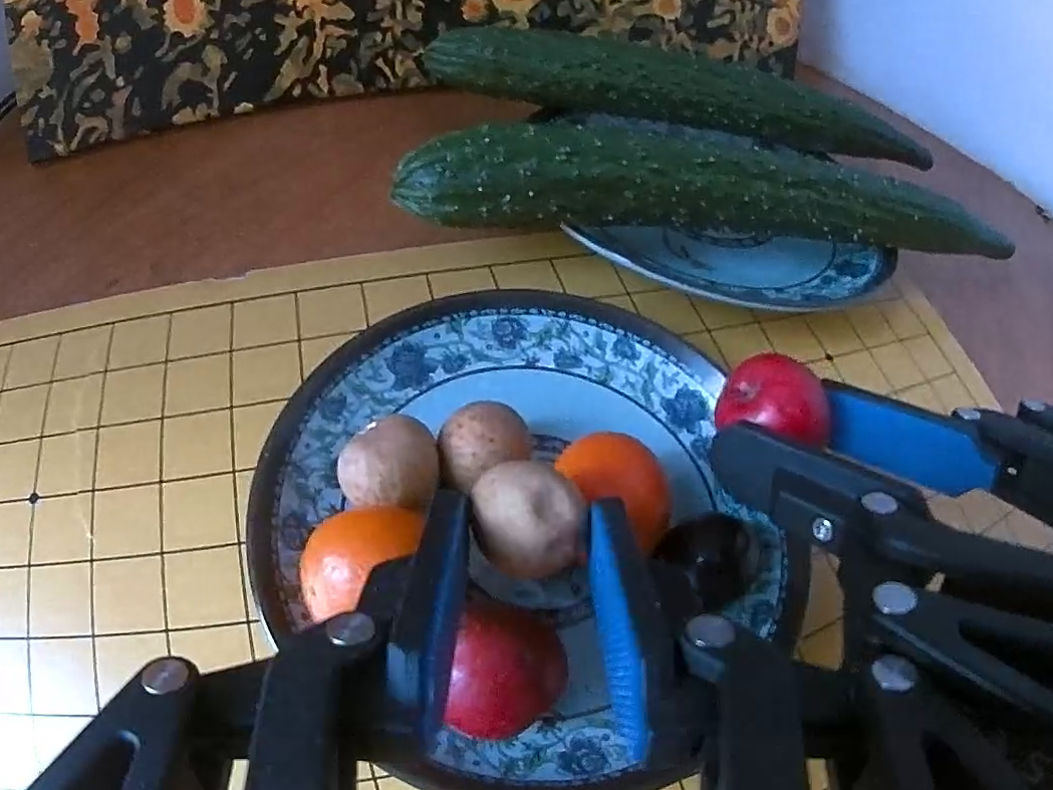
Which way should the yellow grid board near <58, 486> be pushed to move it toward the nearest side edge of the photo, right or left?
left

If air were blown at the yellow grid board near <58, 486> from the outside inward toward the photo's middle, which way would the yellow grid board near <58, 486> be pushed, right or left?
right

